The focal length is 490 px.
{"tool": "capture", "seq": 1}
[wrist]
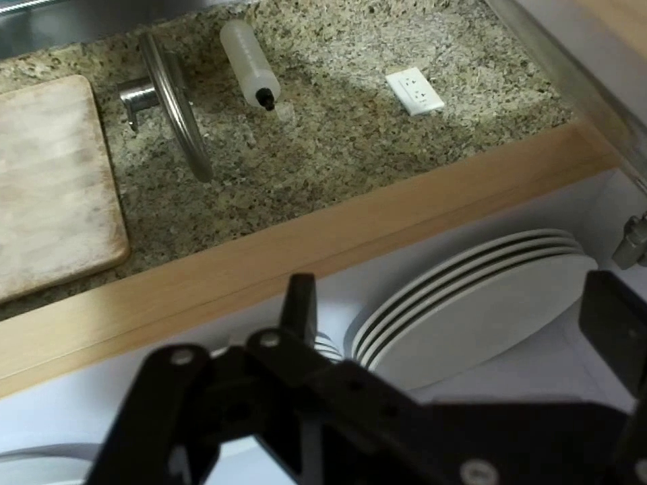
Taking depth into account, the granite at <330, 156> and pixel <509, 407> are 0.75 metres apart.
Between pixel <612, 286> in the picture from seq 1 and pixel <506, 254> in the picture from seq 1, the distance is 0.29 metres.
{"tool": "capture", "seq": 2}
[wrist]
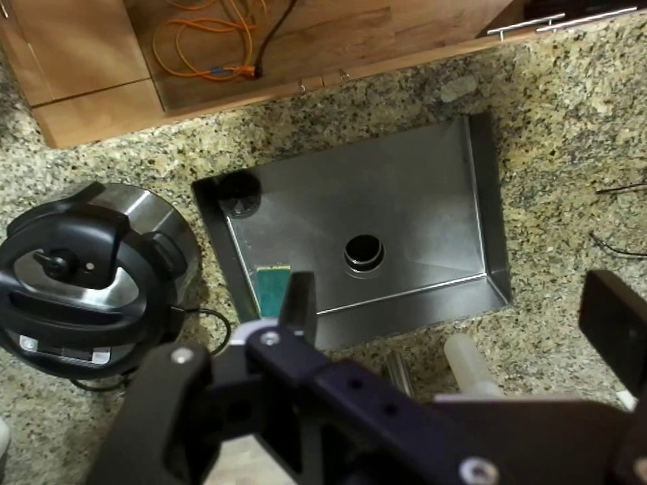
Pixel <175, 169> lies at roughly 0.81 metres from the camera.
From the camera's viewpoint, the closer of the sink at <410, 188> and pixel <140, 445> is pixel <140, 445>.
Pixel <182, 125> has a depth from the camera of 0.78 metres.
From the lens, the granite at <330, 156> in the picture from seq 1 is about 0.83 metres away.
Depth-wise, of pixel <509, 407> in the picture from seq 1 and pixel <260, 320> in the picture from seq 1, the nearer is pixel <509, 407> in the picture from seq 1.
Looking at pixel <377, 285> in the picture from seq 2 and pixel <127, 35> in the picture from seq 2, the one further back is pixel <127, 35> in the picture from seq 2.
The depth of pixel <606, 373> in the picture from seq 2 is 0.88 metres.
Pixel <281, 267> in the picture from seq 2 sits 1.04 metres from the camera.
